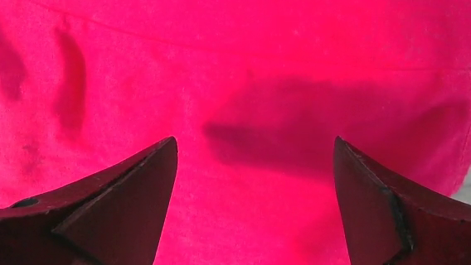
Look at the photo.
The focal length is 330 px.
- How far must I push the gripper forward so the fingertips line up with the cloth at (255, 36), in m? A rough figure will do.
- Around 0.04 meters
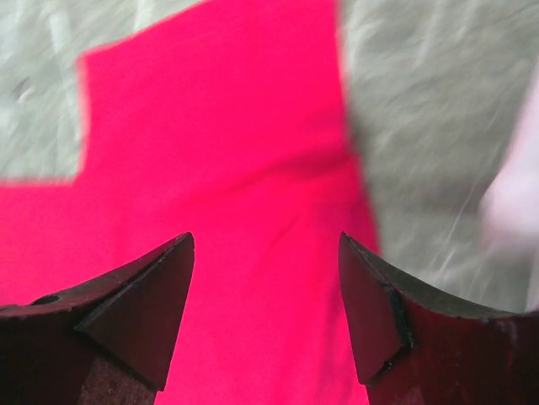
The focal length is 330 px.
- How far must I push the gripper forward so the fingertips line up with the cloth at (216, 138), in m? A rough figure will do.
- Around 0.10 meters
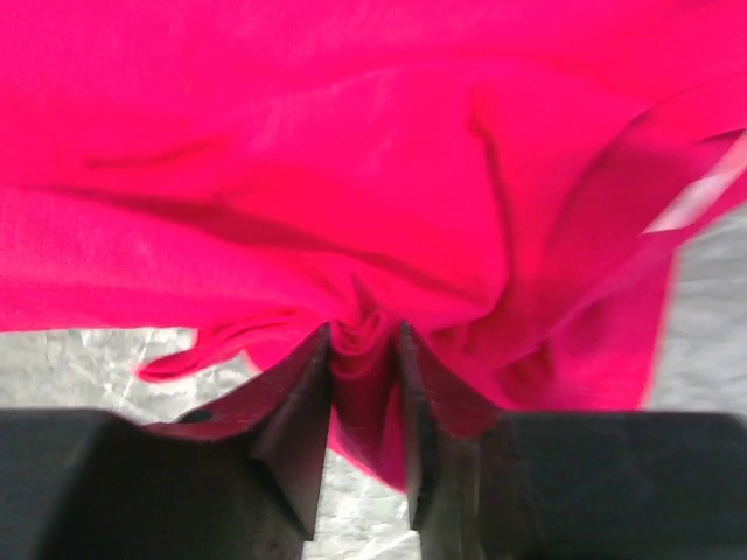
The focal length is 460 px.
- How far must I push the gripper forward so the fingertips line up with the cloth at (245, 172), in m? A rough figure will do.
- Around 0.07 meters
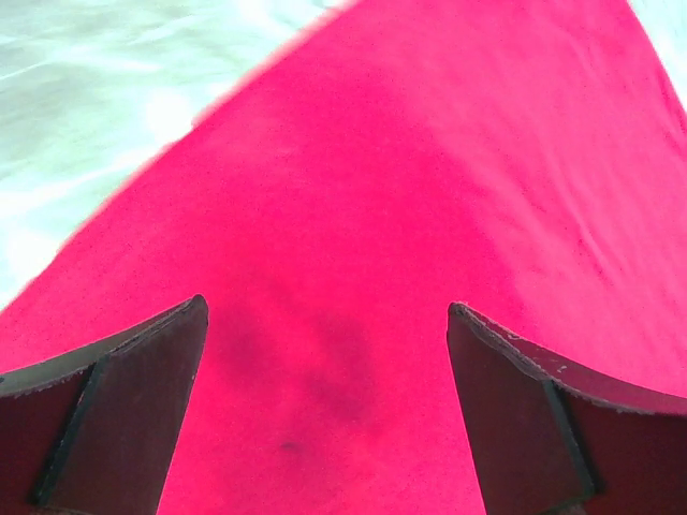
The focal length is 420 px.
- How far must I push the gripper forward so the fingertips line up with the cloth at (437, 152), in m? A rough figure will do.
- Around 0.12 meters
